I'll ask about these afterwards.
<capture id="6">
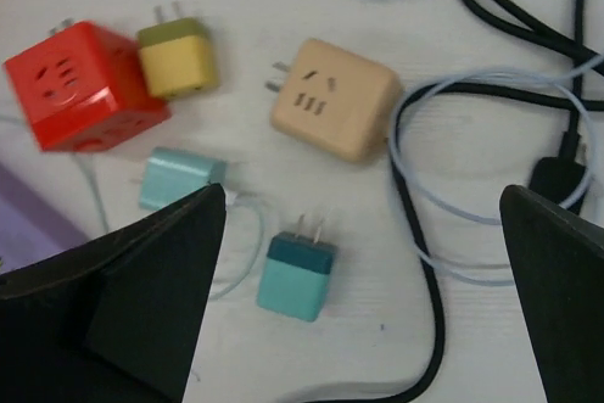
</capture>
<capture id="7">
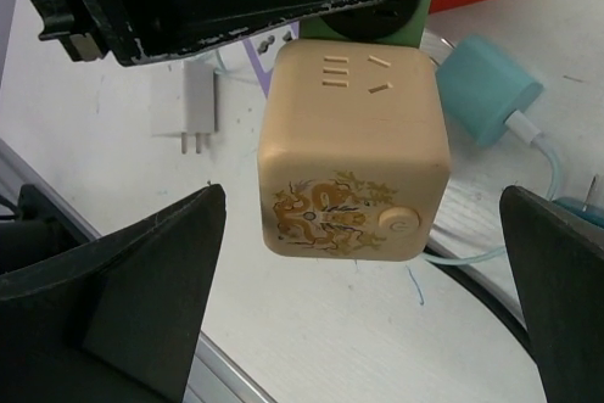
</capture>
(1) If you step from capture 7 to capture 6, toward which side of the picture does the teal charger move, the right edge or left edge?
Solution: Left edge.
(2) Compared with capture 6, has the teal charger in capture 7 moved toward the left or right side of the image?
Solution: Right.
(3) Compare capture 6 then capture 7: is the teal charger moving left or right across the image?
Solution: Right.
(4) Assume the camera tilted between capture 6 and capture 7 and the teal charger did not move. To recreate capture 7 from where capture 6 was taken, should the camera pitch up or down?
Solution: Down.
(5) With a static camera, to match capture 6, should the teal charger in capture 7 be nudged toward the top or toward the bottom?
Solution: Toward the bottom.
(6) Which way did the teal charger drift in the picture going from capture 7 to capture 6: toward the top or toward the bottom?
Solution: Toward the bottom.
